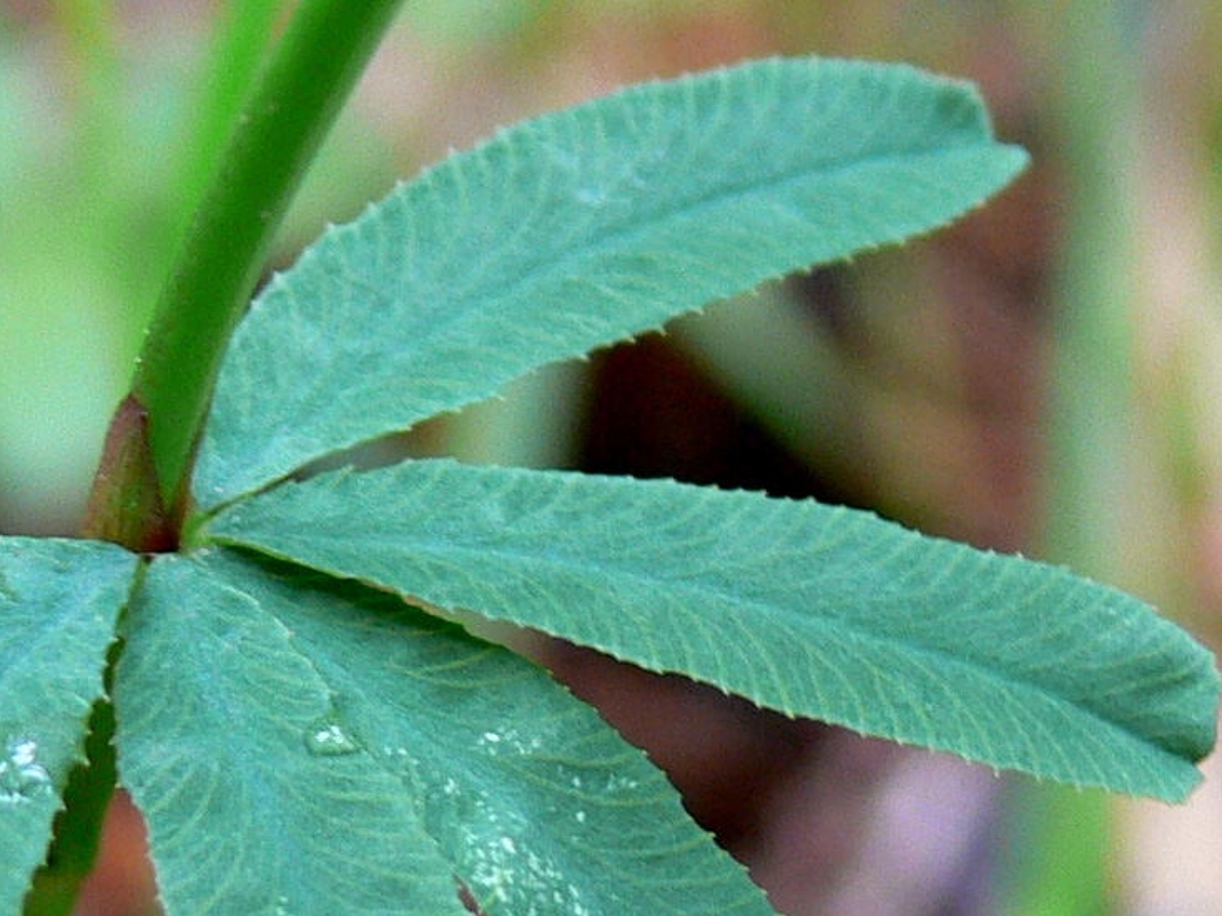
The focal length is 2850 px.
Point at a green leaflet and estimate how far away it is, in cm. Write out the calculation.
Position in the image: (777, 607)
Opposite edges: (221, 512), (1209, 710)
Size in the image = √((1209 - 221)² + (710 - 512)²) = 1008 px
Physical size ≈ 4.4 cm
Distance = focal length × physical size / size in the image = 2850 × 4.4 / 1008 = 12.4 cm
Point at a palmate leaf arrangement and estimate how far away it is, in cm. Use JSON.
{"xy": [403, 785], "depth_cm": 11.7}
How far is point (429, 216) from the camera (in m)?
0.134
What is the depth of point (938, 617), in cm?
12.5
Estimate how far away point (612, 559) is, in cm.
12.5
